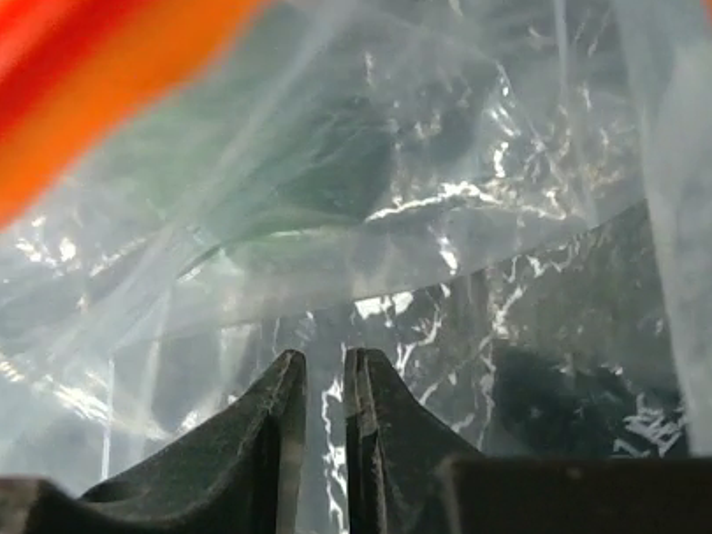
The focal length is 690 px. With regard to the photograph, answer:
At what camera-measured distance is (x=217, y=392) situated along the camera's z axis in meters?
0.217

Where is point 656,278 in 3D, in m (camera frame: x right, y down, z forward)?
(0.053, 0.002, 0.120)

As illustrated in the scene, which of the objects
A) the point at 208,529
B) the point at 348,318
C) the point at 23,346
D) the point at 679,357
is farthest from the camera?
the point at 23,346

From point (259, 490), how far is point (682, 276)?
8.0cm

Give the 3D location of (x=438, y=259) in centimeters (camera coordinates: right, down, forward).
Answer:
(2.0, -0.2, 16.5)

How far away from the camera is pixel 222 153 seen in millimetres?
210

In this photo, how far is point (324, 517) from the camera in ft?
0.649

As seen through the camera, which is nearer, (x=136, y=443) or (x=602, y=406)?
(x=602, y=406)

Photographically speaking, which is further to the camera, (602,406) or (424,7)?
(424,7)

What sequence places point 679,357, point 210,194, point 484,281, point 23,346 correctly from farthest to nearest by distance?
point 23,346 > point 210,194 > point 484,281 > point 679,357

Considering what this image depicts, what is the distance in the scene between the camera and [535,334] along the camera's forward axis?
0.140 m

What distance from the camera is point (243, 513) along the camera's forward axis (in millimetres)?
79

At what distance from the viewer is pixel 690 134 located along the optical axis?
0.117m

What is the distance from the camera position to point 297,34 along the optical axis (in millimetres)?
204

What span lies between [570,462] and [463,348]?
0.124 metres

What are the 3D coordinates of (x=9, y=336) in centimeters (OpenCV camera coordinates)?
(-12.4, 2.5, 24.7)

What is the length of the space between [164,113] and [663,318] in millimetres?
158

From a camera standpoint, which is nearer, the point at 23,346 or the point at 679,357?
the point at 679,357

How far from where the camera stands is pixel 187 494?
0.070 m

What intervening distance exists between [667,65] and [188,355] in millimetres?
160

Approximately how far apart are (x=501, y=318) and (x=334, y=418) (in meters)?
0.068

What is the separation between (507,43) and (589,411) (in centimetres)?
8.0

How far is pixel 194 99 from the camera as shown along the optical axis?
21.1 centimetres
